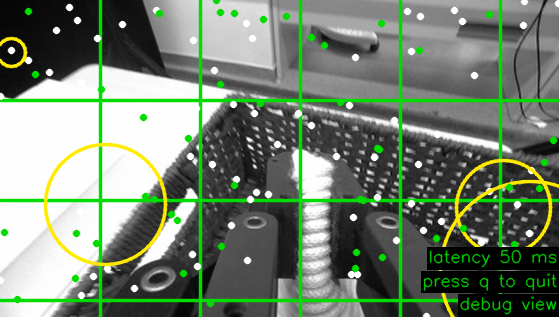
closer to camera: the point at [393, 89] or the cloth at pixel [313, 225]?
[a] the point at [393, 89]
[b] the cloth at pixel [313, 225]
[b]
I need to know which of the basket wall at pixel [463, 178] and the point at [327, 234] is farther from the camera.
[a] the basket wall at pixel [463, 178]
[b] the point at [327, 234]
[a]
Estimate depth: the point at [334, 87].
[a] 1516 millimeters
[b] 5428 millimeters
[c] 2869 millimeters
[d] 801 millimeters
[a]
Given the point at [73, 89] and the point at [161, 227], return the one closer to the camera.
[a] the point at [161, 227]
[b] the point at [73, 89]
[a]
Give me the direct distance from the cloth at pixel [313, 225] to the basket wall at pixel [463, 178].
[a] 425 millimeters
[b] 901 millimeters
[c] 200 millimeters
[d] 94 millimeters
[c]
